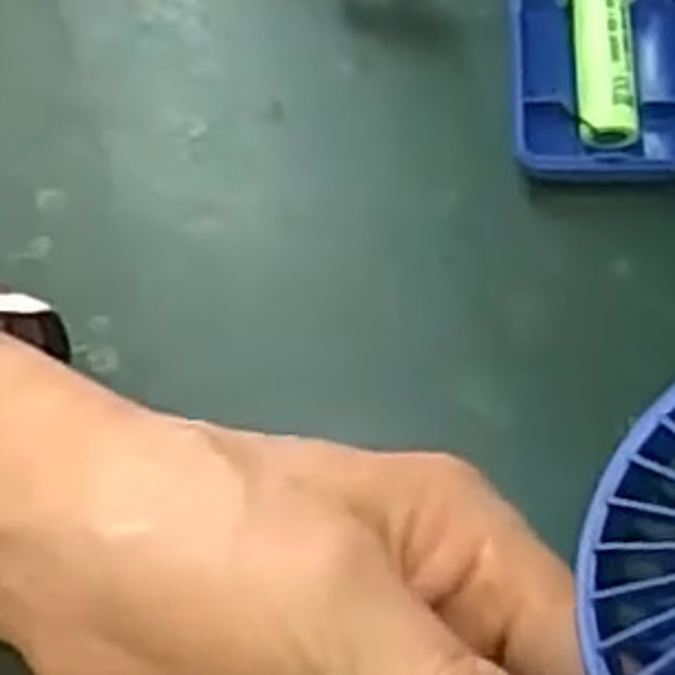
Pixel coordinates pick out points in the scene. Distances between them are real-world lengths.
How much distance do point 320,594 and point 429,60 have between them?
17.3cm

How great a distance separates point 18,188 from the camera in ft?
1.136

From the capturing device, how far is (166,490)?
24.2cm

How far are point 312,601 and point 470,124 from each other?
15.9 cm

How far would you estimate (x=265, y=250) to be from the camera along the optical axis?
0.340m

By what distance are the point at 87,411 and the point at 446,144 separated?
131mm

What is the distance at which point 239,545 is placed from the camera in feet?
0.757

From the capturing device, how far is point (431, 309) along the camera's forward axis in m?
0.333

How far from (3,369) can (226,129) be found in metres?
0.110

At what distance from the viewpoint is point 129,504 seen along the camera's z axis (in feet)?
0.794

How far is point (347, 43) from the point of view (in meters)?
0.357

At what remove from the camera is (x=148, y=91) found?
1.156 ft

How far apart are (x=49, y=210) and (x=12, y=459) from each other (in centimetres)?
10.4

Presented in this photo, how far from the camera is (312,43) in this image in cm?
35.6

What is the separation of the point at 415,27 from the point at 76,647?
0.599 feet

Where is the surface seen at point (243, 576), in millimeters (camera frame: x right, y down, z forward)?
(-15, 38, 229)

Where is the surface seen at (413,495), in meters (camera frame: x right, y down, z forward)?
(0.014, 0.028, 0.251)

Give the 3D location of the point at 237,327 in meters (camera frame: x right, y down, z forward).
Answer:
(-0.024, -0.003, 0.332)
